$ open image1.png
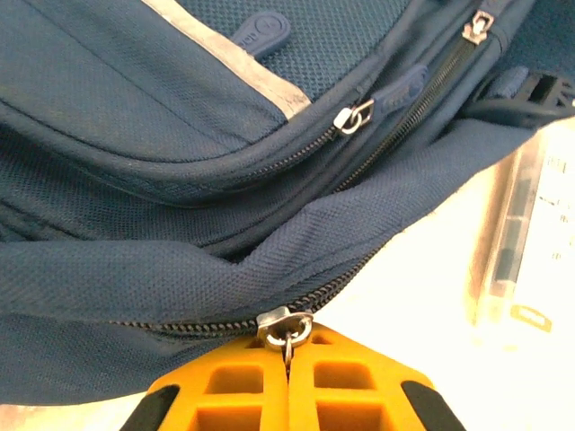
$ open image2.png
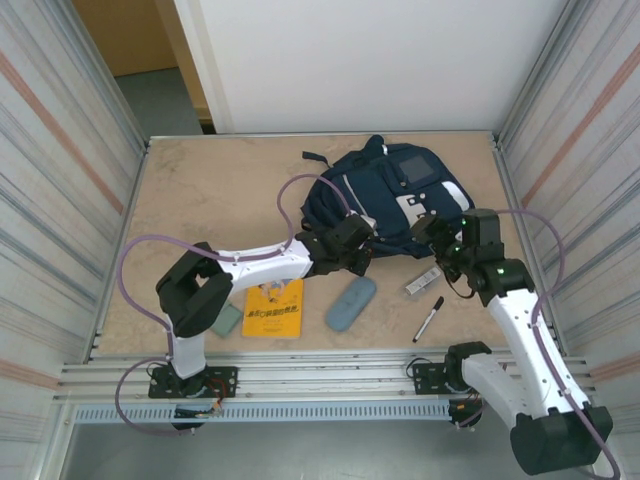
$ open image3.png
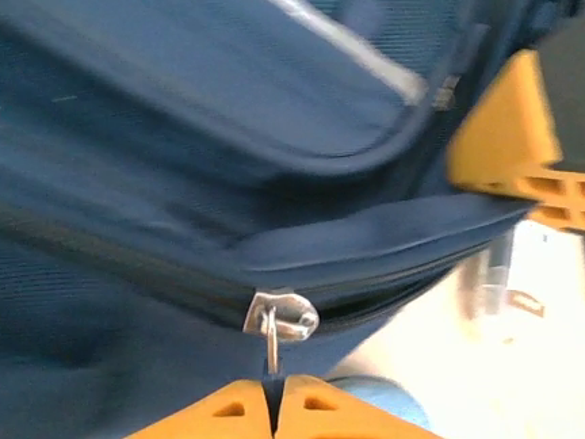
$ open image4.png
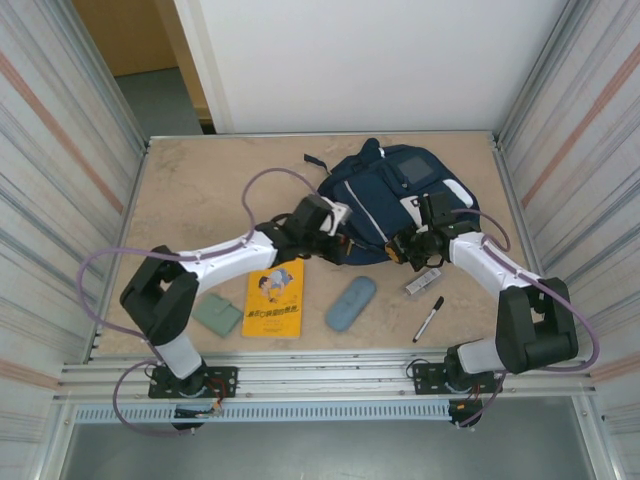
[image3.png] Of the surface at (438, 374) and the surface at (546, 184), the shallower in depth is the surface at (546, 184).
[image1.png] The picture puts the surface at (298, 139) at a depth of 81 millimeters.
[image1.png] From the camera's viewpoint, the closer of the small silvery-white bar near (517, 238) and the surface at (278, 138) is the surface at (278, 138).
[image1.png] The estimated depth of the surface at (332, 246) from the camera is 78 millimeters.
